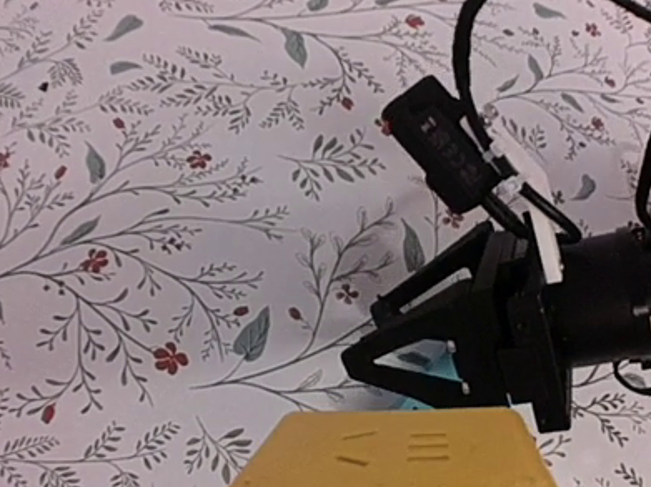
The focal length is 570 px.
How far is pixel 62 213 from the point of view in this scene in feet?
1.094

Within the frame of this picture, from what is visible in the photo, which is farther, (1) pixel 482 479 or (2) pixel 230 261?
(2) pixel 230 261

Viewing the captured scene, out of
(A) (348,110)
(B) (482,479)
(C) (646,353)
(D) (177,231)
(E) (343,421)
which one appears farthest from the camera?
(A) (348,110)

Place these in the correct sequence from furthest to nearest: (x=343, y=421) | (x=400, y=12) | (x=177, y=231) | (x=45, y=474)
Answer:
(x=400, y=12) → (x=177, y=231) → (x=45, y=474) → (x=343, y=421)

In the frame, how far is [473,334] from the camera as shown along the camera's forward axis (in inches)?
8.28

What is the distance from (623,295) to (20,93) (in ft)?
1.294

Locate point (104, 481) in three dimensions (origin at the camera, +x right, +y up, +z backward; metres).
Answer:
(-0.125, -0.128, -0.279)

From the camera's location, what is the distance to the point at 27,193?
335 millimetres

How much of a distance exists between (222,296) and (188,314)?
22 millimetres

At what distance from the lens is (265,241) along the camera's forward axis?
34.0 centimetres

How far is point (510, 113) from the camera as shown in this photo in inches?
15.66

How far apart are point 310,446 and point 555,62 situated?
16.42 inches

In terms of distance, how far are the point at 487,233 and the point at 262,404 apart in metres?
0.153

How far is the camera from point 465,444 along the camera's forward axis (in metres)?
0.103

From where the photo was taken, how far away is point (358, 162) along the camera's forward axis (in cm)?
36.8

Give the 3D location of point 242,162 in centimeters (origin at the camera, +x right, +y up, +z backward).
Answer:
(-5.3, 5.2, -35.9)

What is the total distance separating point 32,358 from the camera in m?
0.299

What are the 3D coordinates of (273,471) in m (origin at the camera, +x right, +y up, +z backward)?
(-0.010, -0.041, -0.096)

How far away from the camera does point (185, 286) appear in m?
0.325

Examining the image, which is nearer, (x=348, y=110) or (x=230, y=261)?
(x=230, y=261)

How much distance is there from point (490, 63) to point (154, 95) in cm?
25.0

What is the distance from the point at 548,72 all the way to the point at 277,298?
0.283 m
